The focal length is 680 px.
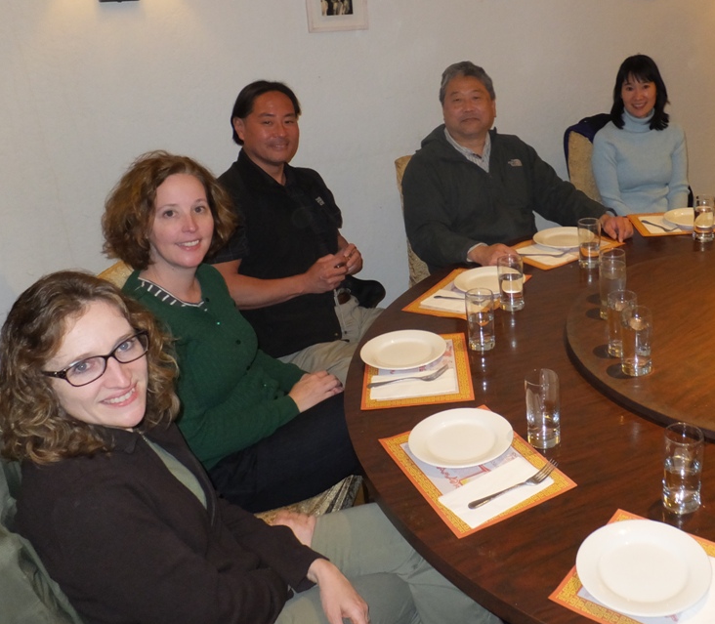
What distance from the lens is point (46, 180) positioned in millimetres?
2720

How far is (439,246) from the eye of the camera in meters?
2.49

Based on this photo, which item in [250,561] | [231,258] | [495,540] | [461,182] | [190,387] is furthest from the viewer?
[461,182]

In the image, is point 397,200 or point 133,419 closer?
point 133,419

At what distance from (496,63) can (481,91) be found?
91cm

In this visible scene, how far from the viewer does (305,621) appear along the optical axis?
4.12 feet

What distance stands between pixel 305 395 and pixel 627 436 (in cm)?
91

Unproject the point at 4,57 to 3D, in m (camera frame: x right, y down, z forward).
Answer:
(-1.33, -0.96, 2.54)

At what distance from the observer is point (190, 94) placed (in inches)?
114

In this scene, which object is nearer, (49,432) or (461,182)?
(49,432)

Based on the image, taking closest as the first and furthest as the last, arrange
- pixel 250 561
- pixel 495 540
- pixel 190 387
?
pixel 495 540, pixel 250 561, pixel 190 387

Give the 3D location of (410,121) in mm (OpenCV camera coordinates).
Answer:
(266, -952, 3395)

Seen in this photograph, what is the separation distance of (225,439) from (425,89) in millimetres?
2295

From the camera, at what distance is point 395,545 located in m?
1.47

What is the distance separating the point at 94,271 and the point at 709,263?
235 centimetres

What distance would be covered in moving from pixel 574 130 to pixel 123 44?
7.28 feet

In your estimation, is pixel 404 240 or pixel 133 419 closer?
pixel 133 419

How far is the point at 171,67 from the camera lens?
111 inches

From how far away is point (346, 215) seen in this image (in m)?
3.40

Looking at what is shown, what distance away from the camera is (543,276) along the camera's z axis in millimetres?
2068

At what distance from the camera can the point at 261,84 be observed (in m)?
2.57

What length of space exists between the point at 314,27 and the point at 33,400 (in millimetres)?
2414

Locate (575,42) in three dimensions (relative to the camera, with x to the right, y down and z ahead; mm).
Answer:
(1184, -1462, 3694)
